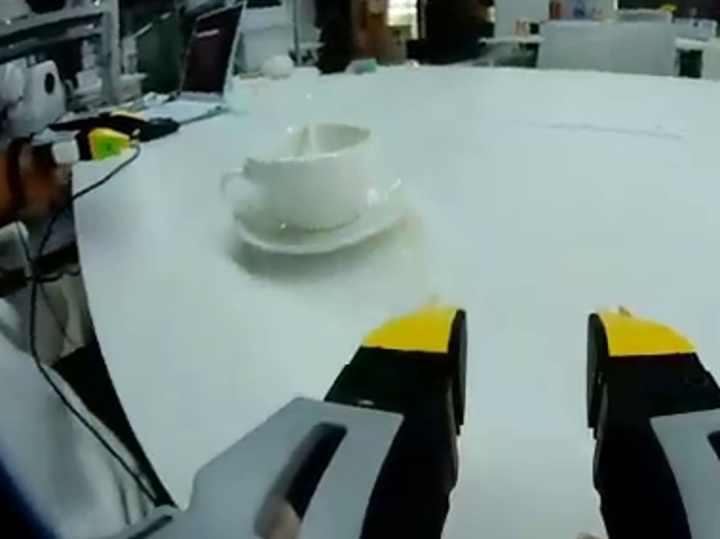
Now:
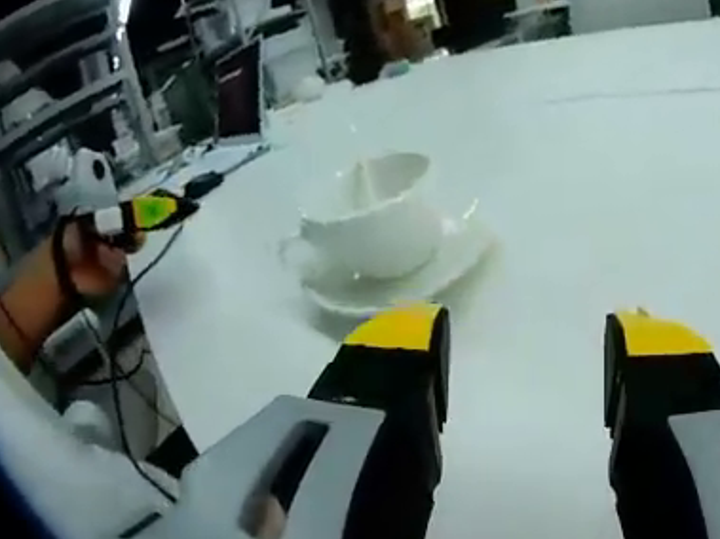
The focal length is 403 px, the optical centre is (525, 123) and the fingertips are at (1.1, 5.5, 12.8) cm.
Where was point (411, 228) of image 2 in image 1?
[339, 186]
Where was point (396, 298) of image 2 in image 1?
[315, 245]
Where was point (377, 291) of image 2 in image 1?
[300, 237]
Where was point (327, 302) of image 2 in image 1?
[252, 238]
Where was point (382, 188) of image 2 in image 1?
[323, 145]
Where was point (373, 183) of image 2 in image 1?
[316, 141]
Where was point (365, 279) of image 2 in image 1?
[291, 228]
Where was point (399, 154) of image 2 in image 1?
[346, 126]
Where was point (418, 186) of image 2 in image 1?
[354, 151]
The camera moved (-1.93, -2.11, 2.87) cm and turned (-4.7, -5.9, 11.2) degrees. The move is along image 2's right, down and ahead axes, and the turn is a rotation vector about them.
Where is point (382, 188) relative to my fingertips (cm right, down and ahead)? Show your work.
In image 1: (323, 145)
Lens distortion: too large to triangulate
Depth ≈ 28.7 cm
Right of the camera ≈ -10.8 cm
Down from the camera ≈ 4.9 cm
From the fingertips = (right, down, depth) - fingertips = (-10.8, 4.9, 28.7) - (1.1, 5.5, 12.8) = (-11.9, -0.6, 15.9) cm
Between the fingers? no
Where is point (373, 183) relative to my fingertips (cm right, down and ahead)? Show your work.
In image 1: (316, 141)
Lens distortion: too large to triangulate
Depth ≈ 28.5 cm
Right of the camera ≈ -11.5 cm
Down from the camera ≈ 4.5 cm
From the fingertips = (right, down, depth) - fingertips = (-11.5, 4.5, 28.5) - (1.1, 5.5, 12.8) = (-12.6, -1.0, 15.7) cm
Between the fingers? no
